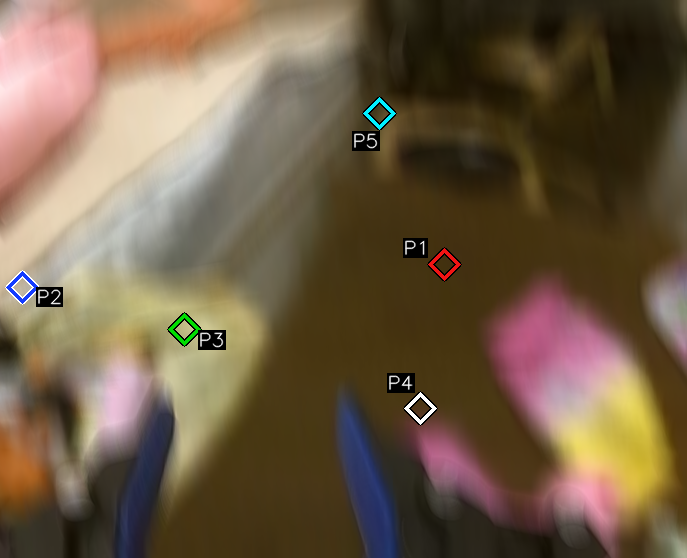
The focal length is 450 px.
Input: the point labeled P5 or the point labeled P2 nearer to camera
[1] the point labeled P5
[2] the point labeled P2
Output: [2] the point labeled P2
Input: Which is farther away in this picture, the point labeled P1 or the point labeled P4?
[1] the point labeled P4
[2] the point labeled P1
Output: [2] the point labeled P1
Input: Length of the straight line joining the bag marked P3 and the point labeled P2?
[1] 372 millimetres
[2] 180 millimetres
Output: [2] 180 millimetres
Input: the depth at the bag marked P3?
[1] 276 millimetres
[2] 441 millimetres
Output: [1] 276 millimetres
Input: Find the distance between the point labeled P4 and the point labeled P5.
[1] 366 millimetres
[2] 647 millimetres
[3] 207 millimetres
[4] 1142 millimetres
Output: [4] 1142 millimetres
